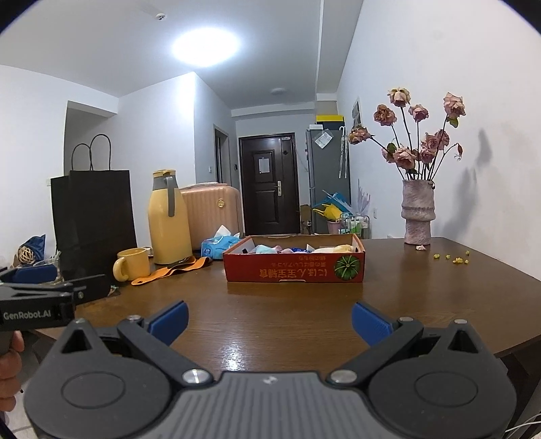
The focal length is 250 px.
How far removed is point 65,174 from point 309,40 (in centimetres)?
430.9

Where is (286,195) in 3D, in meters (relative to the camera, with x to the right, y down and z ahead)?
(0.290, -0.999, 5.057)

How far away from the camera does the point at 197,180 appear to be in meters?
3.084

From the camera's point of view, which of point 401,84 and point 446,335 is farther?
point 401,84

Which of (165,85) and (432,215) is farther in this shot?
(165,85)

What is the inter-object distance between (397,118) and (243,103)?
3.724 m

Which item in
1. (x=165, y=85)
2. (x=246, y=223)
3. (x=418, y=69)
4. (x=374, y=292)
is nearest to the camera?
(x=374, y=292)

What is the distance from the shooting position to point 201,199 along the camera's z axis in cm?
87.9

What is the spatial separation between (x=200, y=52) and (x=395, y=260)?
302.7 centimetres

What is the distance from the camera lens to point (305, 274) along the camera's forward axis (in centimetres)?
55.5

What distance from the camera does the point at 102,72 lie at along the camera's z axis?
2.020 m

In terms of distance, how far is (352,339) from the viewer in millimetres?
327

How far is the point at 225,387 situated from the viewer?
0.051 meters

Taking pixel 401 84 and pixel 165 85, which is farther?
pixel 165 85

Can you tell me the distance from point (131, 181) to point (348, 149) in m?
3.015

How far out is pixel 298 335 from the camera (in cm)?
35.2

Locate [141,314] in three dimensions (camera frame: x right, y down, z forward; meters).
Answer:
(-0.253, 0.137, 0.429)

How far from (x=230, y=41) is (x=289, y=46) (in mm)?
709

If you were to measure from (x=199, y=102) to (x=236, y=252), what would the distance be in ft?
10.466

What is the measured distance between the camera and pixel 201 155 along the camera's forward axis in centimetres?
317.4

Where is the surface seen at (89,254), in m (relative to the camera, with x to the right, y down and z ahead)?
(-0.478, 0.028, 0.533)

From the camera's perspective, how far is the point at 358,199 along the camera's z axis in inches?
110.75

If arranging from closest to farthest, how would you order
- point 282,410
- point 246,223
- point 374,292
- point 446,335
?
point 282,410 → point 446,335 → point 374,292 → point 246,223
